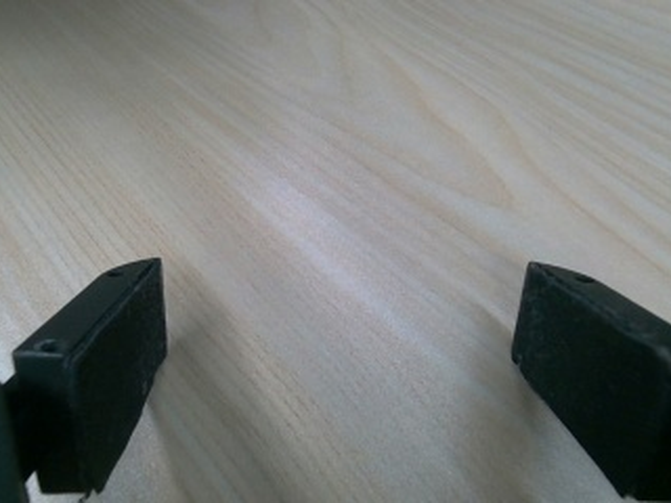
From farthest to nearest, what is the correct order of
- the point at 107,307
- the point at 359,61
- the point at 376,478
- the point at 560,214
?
the point at 359,61 → the point at 560,214 → the point at 376,478 → the point at 107,307

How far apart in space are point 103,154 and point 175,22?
0.062m

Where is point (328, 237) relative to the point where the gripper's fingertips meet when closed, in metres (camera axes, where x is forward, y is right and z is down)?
(0.006, -0.001, -0.010)

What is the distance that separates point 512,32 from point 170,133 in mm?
122

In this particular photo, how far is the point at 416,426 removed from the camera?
9.8 cm

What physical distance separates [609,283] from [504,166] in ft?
0.135

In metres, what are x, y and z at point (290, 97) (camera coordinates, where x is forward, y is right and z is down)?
(0.141, -0.014, -0.048)

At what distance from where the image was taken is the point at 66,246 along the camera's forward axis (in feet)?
0.364

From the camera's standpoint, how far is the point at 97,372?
60mm

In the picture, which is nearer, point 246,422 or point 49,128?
point 246,422

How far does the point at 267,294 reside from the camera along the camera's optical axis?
0.359 feet

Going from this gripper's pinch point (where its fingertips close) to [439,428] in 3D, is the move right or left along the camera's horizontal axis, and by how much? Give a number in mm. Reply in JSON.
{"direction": "right", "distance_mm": 23}

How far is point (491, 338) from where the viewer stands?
109mm

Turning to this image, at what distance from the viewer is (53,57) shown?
0.143 m

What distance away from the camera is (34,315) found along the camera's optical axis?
10.2 cm

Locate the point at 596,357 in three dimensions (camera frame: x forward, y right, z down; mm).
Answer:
(71, 39, 16)

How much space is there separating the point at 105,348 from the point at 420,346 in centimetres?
6.9

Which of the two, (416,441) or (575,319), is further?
(416,441)

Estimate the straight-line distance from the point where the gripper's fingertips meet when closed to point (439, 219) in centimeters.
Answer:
3.4

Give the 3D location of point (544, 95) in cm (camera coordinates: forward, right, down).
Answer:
(15.0, 6.6, -5.0)

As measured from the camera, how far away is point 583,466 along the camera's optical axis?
9.8 cm

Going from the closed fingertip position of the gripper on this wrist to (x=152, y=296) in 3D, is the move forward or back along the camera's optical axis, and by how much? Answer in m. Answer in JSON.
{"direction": "back", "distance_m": 0.033}

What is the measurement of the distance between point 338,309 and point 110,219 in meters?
0.065

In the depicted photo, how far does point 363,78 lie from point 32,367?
12.6cm

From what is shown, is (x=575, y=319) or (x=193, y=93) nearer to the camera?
(x=575, y=319)

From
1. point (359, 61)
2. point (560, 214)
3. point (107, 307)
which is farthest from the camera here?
point (359, 61)

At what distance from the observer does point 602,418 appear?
0.070m
